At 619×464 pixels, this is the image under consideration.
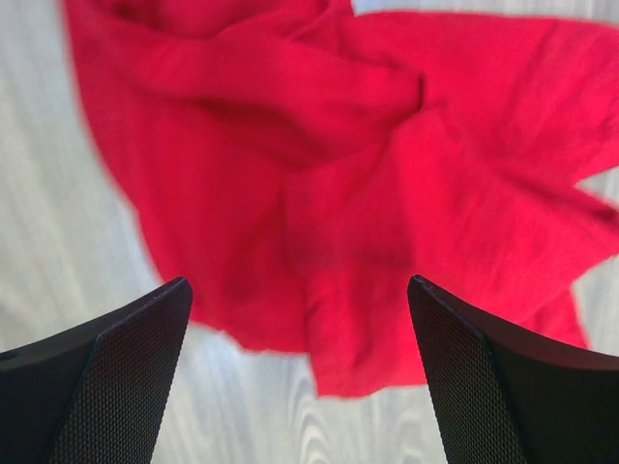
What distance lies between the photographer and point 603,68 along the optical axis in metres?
0.209

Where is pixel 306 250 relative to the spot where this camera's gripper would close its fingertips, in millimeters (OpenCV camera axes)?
(3, -11, 46)

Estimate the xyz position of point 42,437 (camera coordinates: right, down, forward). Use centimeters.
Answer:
(-4.9, 3.7, 6.8)

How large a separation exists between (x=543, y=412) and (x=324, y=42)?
0.545ft

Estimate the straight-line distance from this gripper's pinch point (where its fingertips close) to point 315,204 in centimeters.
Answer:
5.6

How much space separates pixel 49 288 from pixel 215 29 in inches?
6.95

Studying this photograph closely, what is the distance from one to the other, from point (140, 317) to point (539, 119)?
22.8cm

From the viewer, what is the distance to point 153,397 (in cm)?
11.3

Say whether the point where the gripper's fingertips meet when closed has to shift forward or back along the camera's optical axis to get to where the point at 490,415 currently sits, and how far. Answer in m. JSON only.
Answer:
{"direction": "back", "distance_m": 0.069}

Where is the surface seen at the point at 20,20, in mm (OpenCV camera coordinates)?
(-144, -105, 186)

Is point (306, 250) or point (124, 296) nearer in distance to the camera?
point (306, 250)

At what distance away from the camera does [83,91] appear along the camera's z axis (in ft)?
0.639

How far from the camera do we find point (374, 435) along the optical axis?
278 mm

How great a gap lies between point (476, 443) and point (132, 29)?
197 millimetres

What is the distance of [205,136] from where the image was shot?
7.25 inches

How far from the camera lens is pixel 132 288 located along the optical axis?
0.229m

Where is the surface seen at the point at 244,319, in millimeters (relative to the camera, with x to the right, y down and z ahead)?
(-39, 49, 216)

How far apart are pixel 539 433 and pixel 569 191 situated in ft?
0.449

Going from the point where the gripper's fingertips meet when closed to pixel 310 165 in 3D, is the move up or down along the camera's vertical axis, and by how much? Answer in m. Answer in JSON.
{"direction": "up", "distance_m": 0.054}

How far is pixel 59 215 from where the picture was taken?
213 millimetres

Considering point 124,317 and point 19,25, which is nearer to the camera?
point 124,317

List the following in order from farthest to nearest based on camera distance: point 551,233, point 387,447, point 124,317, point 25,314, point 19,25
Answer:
1. point 387,447
2. point 25,314
3. point 19,25
4. point 551,233
5. point 124,317

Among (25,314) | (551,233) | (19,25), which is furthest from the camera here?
(25,314)

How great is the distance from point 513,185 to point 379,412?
191 millimetres

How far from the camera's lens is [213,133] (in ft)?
0.603

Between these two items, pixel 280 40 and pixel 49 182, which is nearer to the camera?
pixel 280 40

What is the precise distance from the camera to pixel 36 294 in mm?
225
